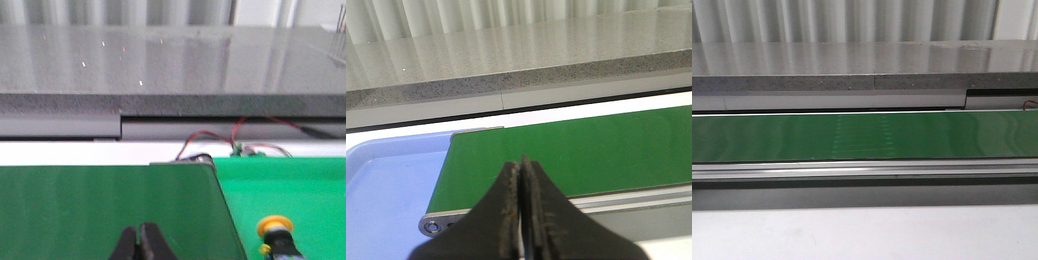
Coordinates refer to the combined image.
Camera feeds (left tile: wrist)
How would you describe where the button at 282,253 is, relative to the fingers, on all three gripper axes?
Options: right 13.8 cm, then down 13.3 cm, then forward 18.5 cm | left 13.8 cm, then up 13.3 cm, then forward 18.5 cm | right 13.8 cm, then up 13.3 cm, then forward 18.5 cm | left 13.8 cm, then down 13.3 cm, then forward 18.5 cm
right 13.8 cm, then down 13.3 cm, then forward 18.5 cm
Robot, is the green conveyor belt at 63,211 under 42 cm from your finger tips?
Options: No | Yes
Yes
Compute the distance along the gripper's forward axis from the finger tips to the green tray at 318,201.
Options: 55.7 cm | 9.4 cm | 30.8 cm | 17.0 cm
30.8 cm
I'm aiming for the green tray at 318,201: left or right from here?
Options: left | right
right
